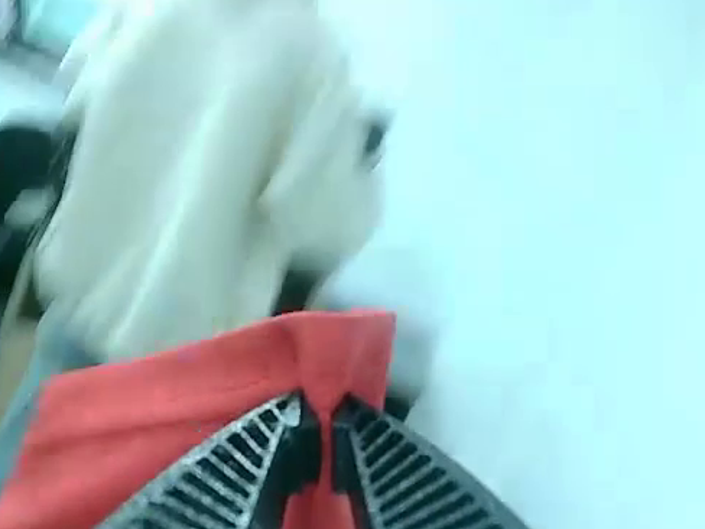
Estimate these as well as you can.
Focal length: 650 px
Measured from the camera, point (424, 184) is 0.750 metres away.
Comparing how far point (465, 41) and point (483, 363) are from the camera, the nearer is point (483, 363).
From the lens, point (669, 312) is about 0.520 metres away.
